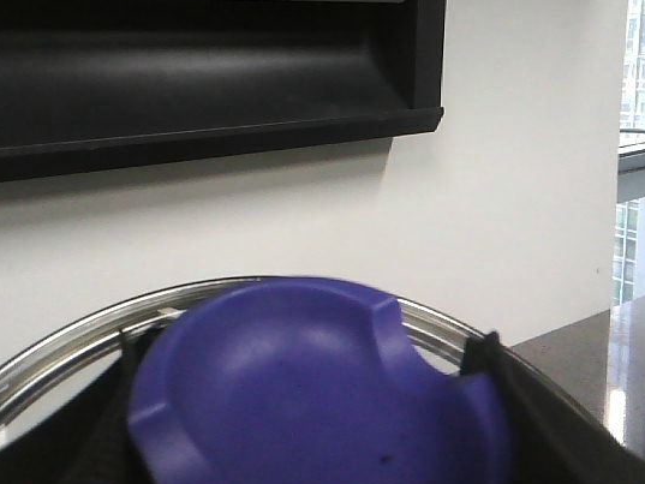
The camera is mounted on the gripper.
Q1. The spot at (531, 205) or the purple-blue knob at pixel (321, 417): which one is farther away from the camera?
A1. spot at (531, 205)

Q2. From this vantage point, how far off is the spot at (356, 294)? In centimetres, please. Leave out the unit.
A2. 10.8

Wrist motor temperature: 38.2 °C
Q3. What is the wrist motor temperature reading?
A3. 38.2 °C

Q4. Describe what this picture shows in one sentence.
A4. A large, blurry purple-blue knob on what looks like a glass lid with a metal rim fills the foreground, with a white wall and a black shelf behind it.

Q5. Looking at this photo, what's the depth of the spot at (476, 381)? In centimetres, please. Leave out the unit.
A5. 9.7

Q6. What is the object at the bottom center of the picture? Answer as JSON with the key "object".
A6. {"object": "purple-blue knob"}

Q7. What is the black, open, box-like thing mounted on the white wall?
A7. A black shelf

